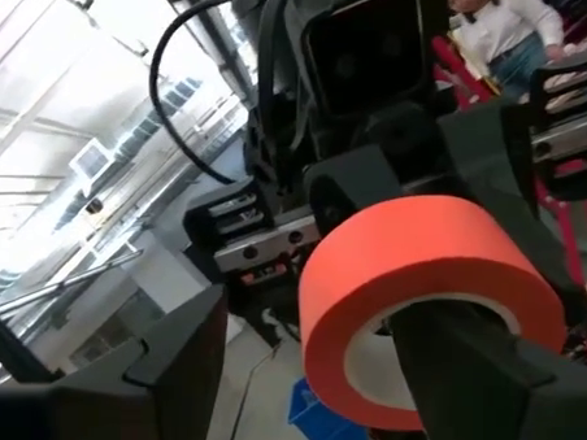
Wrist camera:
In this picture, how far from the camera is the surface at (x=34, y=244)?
approximately 4332 mm
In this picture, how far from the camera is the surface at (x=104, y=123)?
approximately 4113 mm
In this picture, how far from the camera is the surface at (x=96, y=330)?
approximately 4976 mm
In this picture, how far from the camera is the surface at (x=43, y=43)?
approximately 2963 mm
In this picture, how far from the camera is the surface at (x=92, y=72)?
approximately 3482 mm
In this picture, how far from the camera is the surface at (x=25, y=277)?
approximately 4527 mm
